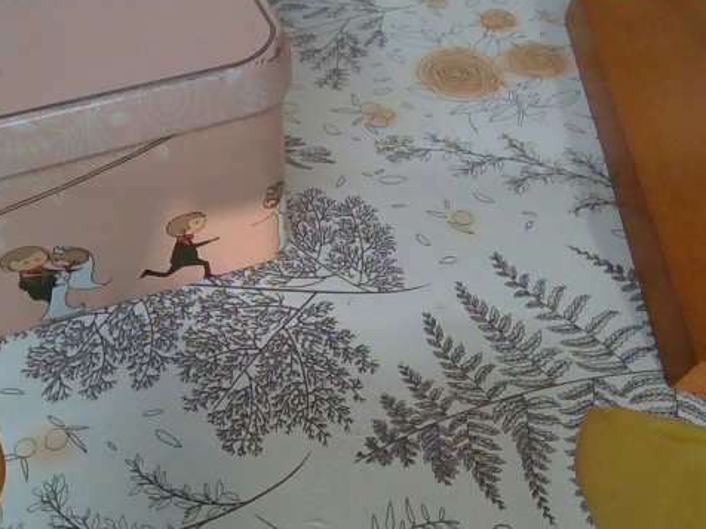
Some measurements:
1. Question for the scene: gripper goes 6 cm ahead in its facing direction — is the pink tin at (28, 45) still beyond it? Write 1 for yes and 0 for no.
1
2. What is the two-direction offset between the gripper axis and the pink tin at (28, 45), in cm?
Left 6.8 cm; up 4.9 cm
